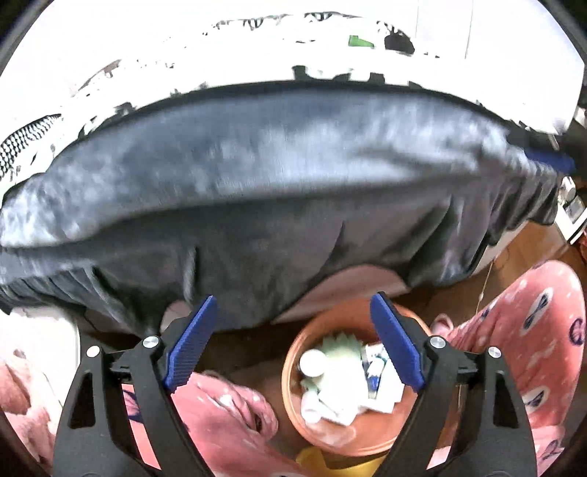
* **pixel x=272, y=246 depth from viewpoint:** 17 cm
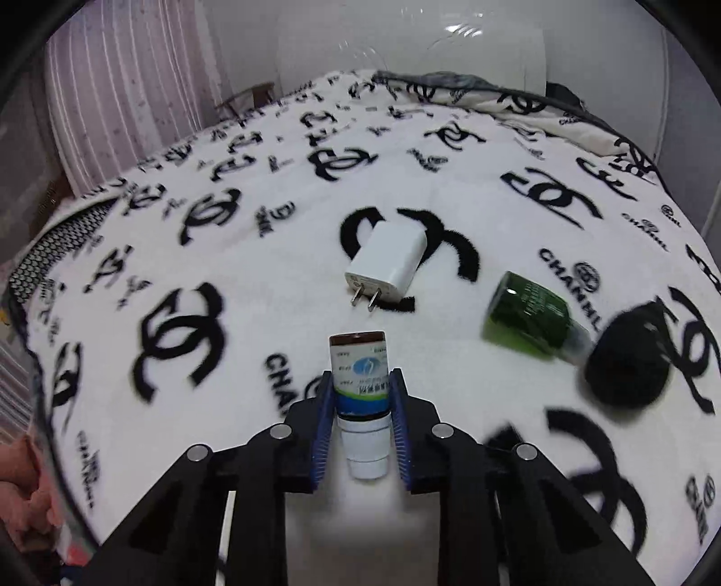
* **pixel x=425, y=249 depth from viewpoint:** 19 cm
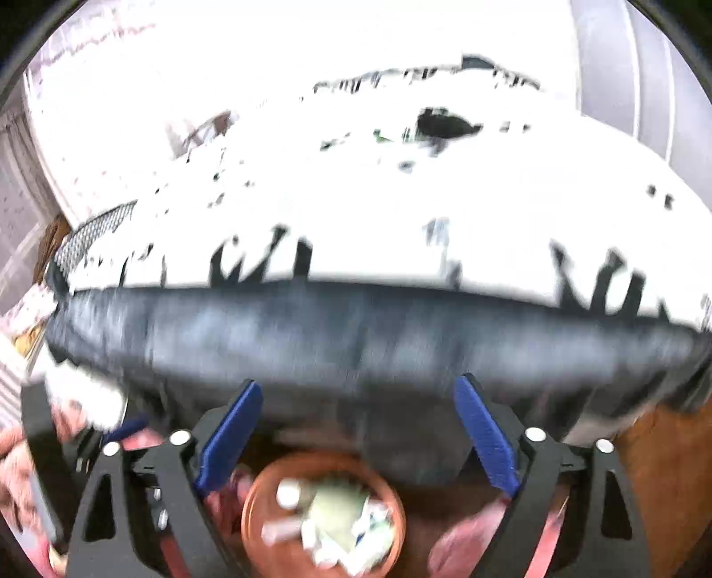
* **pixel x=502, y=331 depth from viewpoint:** 14 cm
